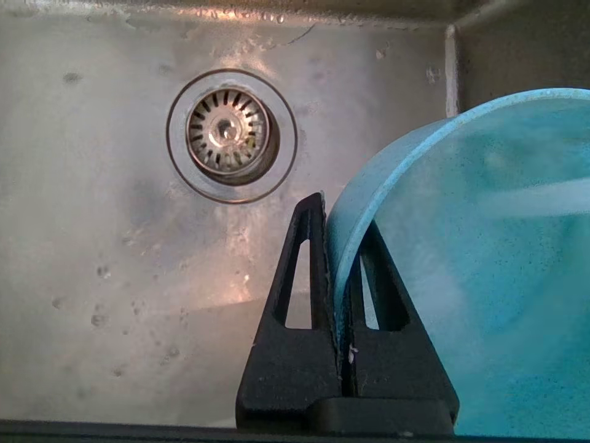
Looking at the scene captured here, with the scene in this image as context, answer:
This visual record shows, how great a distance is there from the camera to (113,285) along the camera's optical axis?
1.103 ft

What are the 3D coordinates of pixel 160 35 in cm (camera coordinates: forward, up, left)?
(34.3, 16.0, 11.6)

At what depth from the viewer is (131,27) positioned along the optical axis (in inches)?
13.20

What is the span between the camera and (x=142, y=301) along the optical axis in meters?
0.343

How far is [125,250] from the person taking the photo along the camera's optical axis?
33.9 cm

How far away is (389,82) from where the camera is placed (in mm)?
414

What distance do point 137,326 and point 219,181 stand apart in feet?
0.479

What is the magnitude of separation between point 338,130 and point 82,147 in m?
0.233

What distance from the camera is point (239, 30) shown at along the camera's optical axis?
0.365 m

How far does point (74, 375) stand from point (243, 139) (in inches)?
9.82

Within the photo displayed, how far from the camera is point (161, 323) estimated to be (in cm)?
34.8

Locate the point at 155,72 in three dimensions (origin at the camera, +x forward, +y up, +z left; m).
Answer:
(0.343, 0.128, 0.121)

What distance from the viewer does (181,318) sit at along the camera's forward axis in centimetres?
35.3

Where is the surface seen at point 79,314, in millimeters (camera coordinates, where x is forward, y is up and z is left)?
(327, -77, 180)

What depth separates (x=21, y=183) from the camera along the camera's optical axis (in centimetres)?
31.3

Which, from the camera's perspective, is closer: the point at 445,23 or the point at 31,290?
the point at 31,290

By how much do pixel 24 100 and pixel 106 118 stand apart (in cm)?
6.1

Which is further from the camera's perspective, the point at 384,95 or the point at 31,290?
the point at 384,95

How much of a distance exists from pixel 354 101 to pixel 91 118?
0.243 m

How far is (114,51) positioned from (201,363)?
280 millimetres
